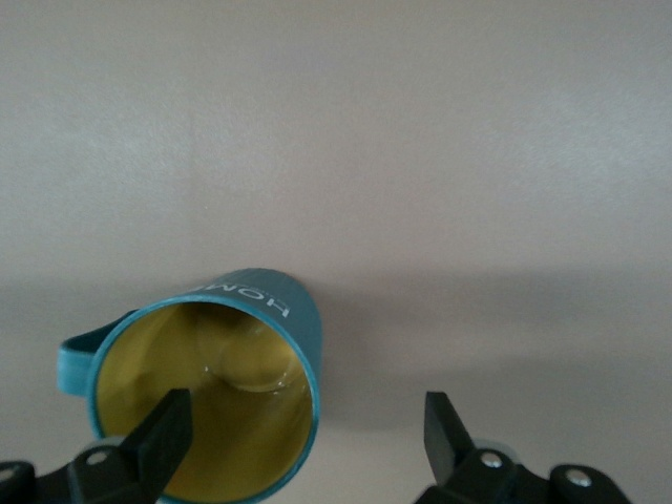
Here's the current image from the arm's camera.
> Point to the cup, then give the depth in centimetres. Answer 'missing' if you can't see it.
x=227, y=389, 23.1 cm
> I'd like the distance from the camera to point x=56, y=268. [centimetres]
23.8 cm
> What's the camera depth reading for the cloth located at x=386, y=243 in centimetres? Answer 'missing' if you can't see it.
missing
